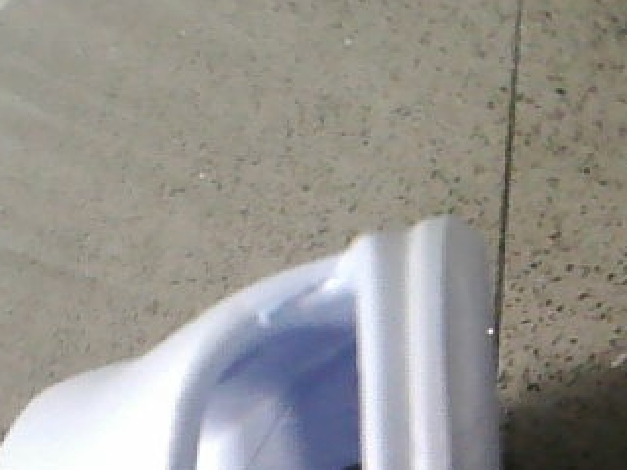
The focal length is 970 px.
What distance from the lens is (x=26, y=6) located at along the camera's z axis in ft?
2.664

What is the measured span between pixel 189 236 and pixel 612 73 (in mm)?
226

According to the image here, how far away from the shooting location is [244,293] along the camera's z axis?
12.8 cm

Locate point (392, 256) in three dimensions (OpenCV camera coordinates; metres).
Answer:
(0.008, 0.002, 0.096)

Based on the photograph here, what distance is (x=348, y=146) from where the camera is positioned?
37.5 centimetres

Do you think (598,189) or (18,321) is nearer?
(598,189)

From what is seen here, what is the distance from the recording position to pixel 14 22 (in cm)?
82.0

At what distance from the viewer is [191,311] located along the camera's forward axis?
0.420 metres

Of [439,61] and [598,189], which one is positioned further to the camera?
[439,61]

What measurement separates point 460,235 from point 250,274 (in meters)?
0.302

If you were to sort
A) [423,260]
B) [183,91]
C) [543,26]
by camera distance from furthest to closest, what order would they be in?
[183,91], [543,26], [423,260]

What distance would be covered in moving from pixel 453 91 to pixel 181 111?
20.7 cm

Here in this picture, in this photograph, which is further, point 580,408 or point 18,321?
point 18,321

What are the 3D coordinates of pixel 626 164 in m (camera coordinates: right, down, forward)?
(0.087, -0.020, 0.262)

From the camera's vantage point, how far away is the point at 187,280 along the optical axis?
17.04 inches

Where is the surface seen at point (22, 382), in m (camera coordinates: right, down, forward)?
(-0.153, 0.078, 0.531)

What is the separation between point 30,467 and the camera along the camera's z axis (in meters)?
0.143

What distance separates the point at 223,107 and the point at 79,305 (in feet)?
0.426

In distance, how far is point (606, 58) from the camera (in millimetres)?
284

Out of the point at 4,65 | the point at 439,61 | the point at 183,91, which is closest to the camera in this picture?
the point at 439,61

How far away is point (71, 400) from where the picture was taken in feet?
0.489

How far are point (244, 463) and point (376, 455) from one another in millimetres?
60

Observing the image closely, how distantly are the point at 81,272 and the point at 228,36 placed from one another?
14.6 centimetres
